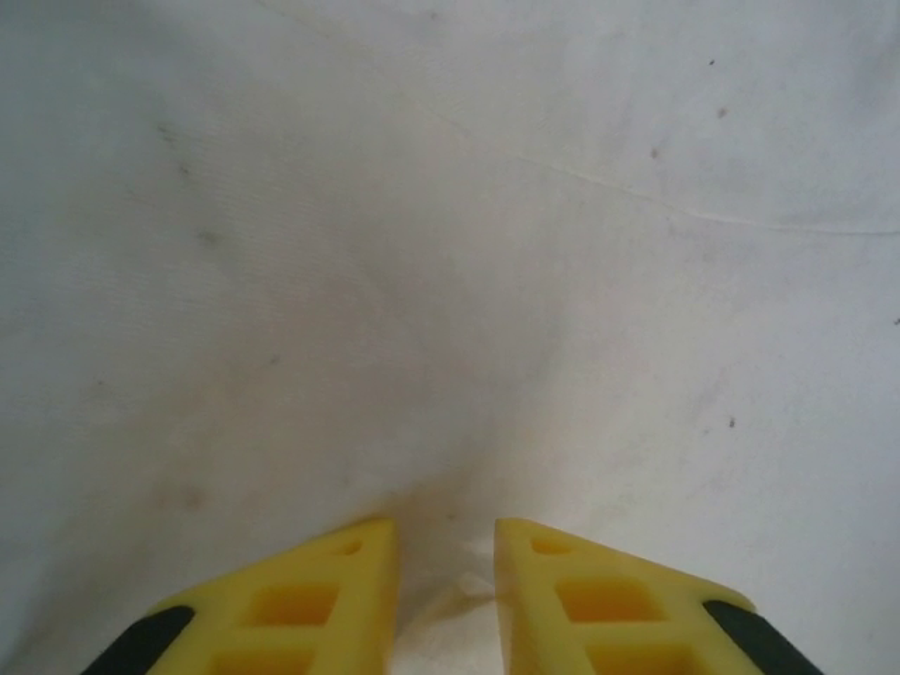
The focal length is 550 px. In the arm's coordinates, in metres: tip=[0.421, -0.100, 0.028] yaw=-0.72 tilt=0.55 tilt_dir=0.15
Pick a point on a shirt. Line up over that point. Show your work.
Shirt: at (452, 253)
Where the gripper would land: (435, 536)
Gap right in the picture: about 0.003 m
Gap up in the picture: about 0.050 m
Picture right, in the arm's axes = (cos(yaw), sin(yaw)) = (cos(-0.72), sin(-0.72)) = (0.752, -0.659)
Picture up, in the arm's axes = (-sin(yaw), cos(yaw)) = (0.659, 0.752)
Move = gap right * picture right + gap up * picture up = 0.003 * (0.752, -0.659) + 0.050 * (0.659, 0.752) = (0.035, 0.036) m
Target = tip + move = (0.421, -0.100) + (0.035, 0.036) = (0.456, -0.064) m
Length of the move = sqrt(0.035^2 + 0.036^2) = 0.050 m
Already lined up (within 0.02 m)? 0.050 >= 0.02, so no
